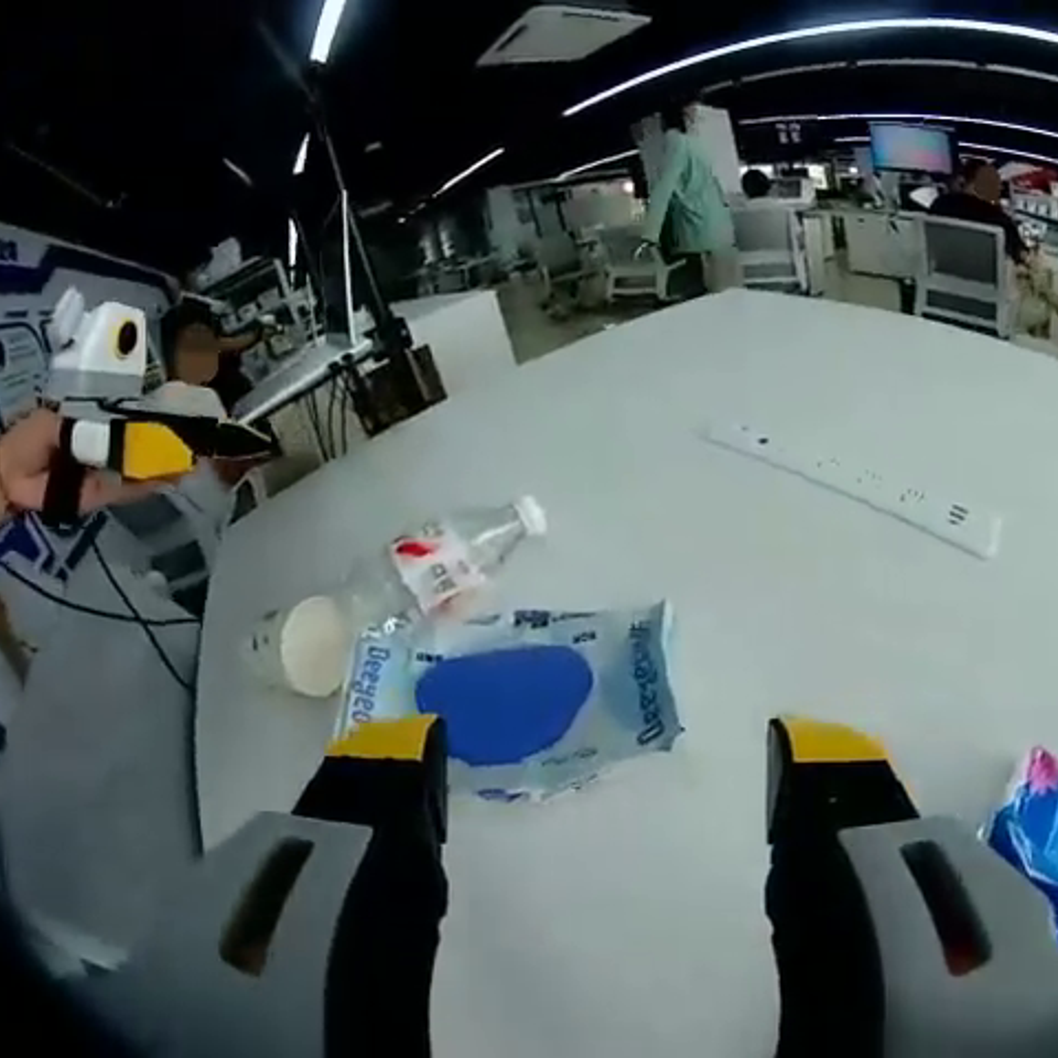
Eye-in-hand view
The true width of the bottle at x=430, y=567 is 0.060 m.
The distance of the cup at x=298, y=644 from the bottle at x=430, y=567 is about 0.112 m.
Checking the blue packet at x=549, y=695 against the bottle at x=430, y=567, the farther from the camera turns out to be the bottle.
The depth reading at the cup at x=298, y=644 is 0.259 m.
